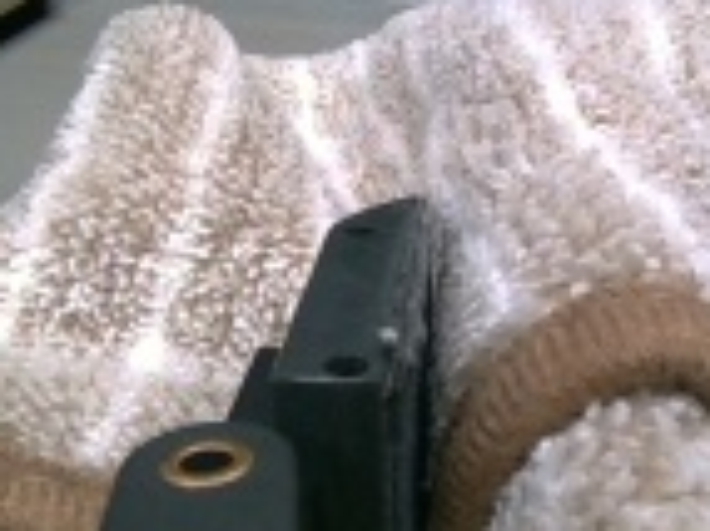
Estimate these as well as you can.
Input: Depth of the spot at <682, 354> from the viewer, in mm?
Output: roughly 83 millimeters
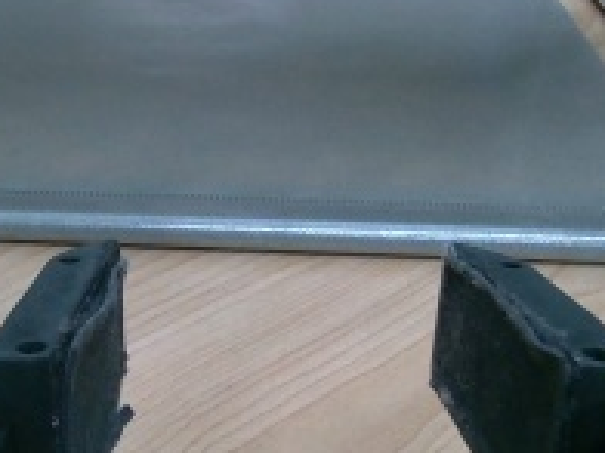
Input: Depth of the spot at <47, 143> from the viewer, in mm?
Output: roughly 258 millimeters
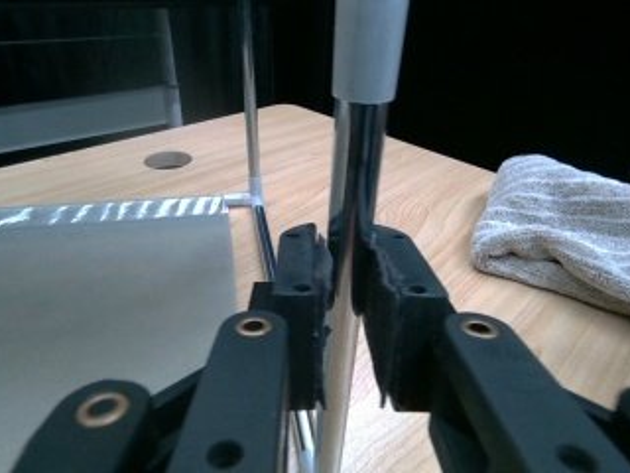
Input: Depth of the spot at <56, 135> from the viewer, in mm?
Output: roughly 1465 millimeters
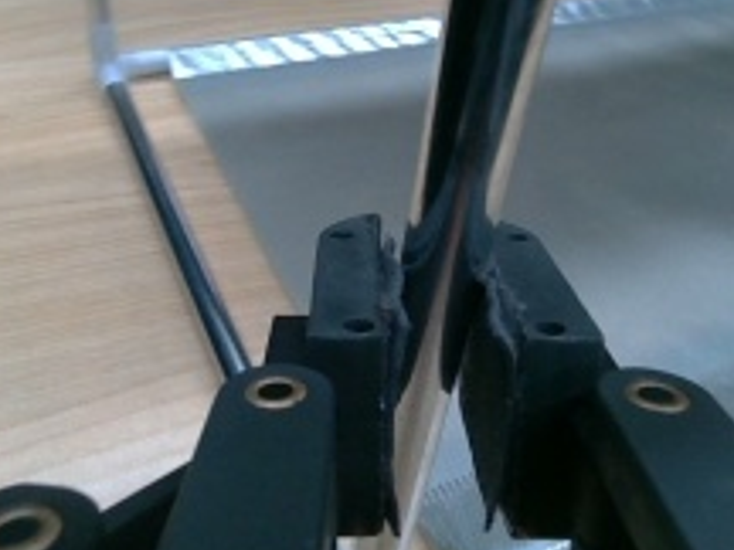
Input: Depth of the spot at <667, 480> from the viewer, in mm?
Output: roughly 62 millimeters
